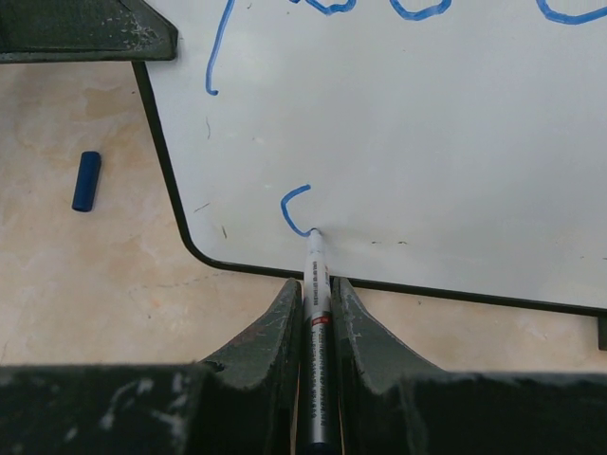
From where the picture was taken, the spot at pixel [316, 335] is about 108 mm away.
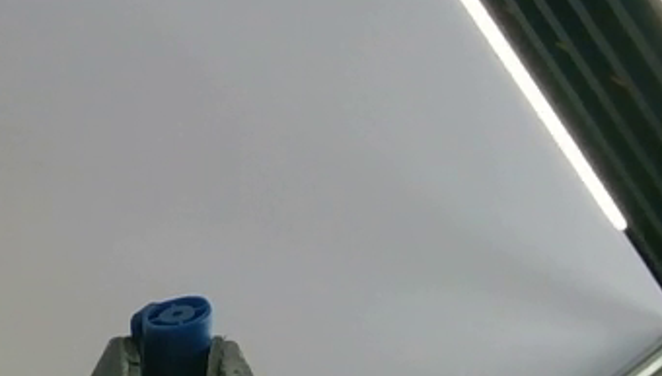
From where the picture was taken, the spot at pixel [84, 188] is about 831 mm away.
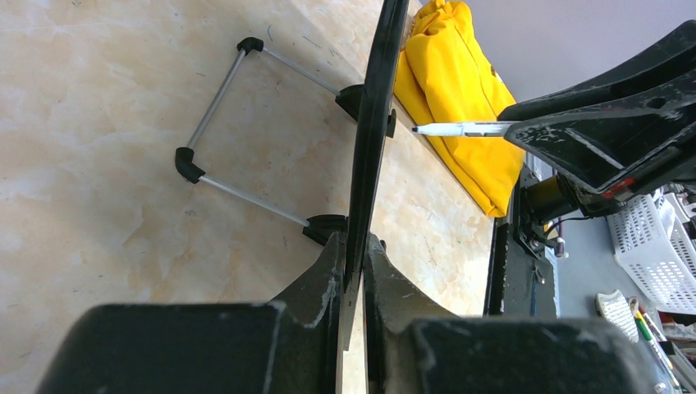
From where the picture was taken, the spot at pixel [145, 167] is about 219 mm away.
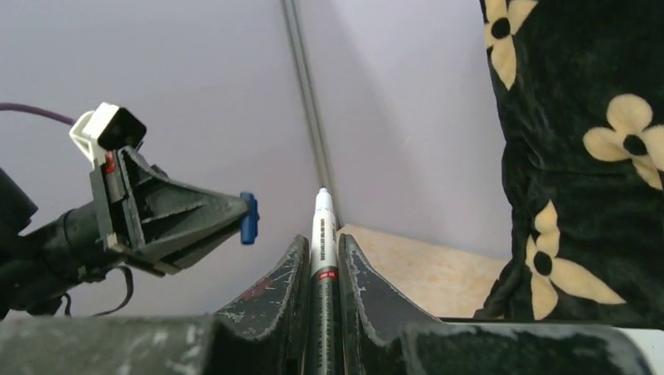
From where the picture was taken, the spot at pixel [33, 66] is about 590 mm away.
